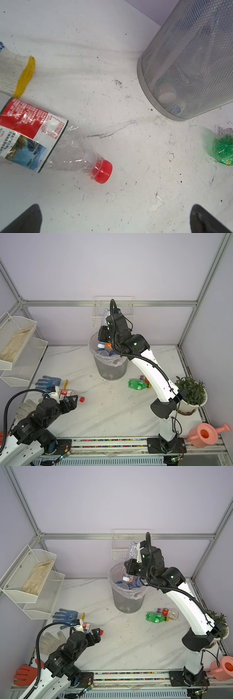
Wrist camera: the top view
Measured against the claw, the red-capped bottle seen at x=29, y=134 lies left.
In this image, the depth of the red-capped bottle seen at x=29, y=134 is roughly 170 millimeters.
